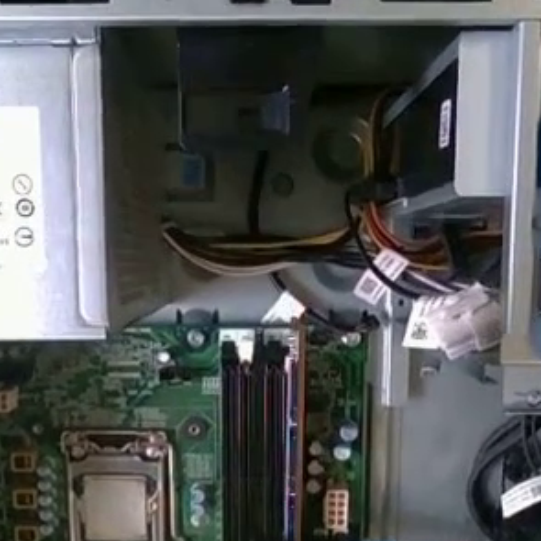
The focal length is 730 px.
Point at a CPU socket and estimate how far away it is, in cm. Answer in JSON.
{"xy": [121, 501], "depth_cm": 34.7}
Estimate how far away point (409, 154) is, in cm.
24.3
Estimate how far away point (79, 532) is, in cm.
34.8
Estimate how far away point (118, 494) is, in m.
0.347
